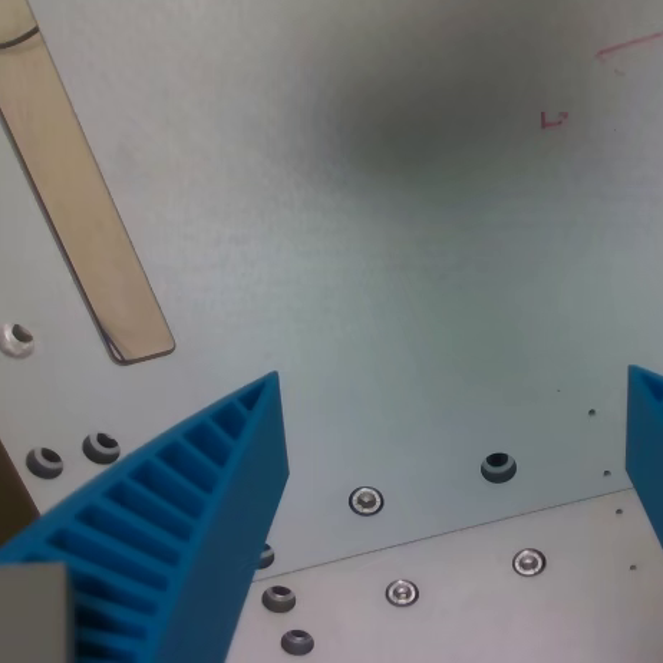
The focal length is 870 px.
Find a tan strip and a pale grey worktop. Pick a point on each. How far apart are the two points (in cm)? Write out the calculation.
Tan strip: pixel (76, 190), depth: about 38.2 cm
Pale grey worktop: pixel (455, 261), depth: about 39.8 cm
Difference in the image plane: about 16.7 cm
Depth difference = 39.8 - 38.2 = 1.6 cm
Straight-line distance = sqrt(difference in the image plane^2 + depth difference^2) = sqrt(16.7^2 + 1.6^2) = 16.8 cm
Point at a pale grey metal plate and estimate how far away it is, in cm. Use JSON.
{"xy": [442, 233], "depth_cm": 39.3}
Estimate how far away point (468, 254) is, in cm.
39.7
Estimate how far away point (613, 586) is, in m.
0.48
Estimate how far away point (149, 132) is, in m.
0.37
